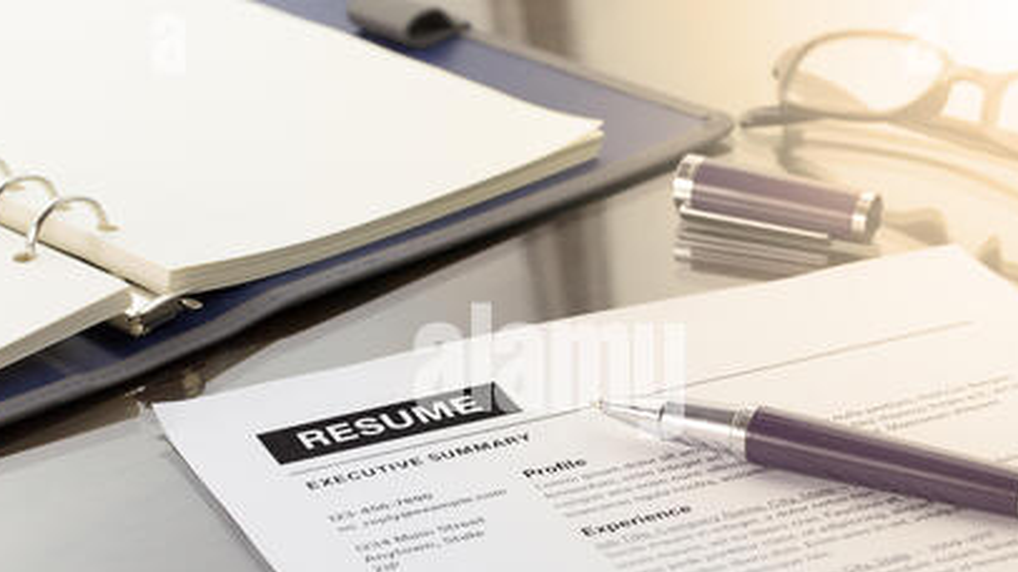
closest to cam between the purple pen grip at (878, 462) and the binder metal ring at (53, 209)? Answer: purple pen grip
Point (1001, 362) and point (515, 159): which is further from the camera? Answer: point (515, 159)
For this image, determine the depth of point (901, 467). In centimeters, please. Just the number. Answer: 42.7
